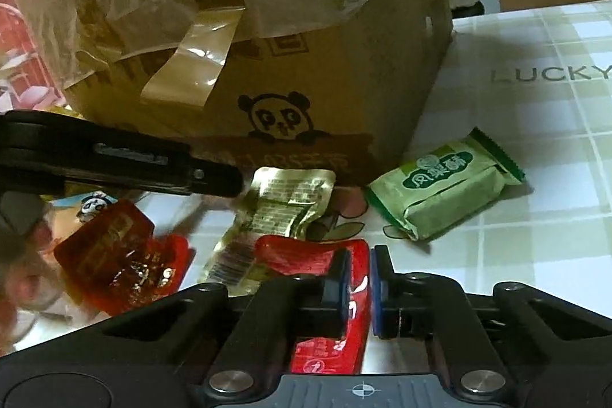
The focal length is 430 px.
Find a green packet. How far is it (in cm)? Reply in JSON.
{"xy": [444, 191], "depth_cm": 19.7}
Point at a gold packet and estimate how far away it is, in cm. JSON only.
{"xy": [281, 208], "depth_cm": 22.9}
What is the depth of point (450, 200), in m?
0.194
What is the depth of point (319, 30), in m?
0.184
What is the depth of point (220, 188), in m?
0.246
